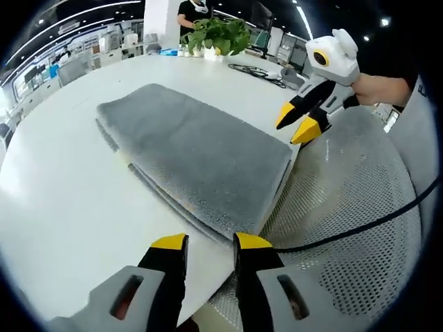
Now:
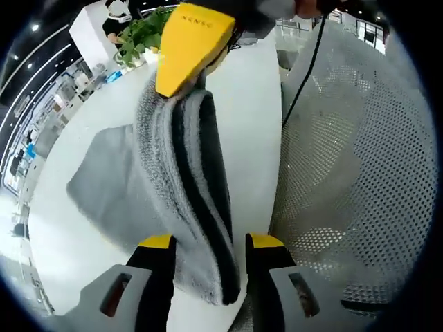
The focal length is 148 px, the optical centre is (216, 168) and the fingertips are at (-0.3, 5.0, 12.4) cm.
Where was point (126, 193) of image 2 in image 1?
[170, 137]
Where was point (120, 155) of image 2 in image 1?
[176, 111]
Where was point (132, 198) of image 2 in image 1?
[177, 143]
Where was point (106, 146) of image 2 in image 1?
[160, 98]
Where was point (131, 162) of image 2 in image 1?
[186, 121]
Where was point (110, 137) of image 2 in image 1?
[167, 94]
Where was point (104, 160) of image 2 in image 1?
[154, 106]
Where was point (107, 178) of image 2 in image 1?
[152, 119]
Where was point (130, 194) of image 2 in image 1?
[175, 140]
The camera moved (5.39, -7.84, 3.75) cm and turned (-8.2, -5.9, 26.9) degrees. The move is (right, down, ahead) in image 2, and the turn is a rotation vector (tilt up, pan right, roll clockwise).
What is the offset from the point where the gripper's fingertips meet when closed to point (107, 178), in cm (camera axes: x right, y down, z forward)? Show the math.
Same point in image 1: (152, 119)
Lens distortion: too large to triangulate
Estimated depth ≈ 18.7 cm
Right of the camera ≈ -17.3 cm
Down from the camera ≈ 1.6 cm
From the fingertips = (right, down, depth) - fingertips = (-17.3, 1.6, 18.7) - (-0.3, 5.0, 12.4) = (-17.0, -3.4, 6.3) cm
Is that point where the fingertips would close? no
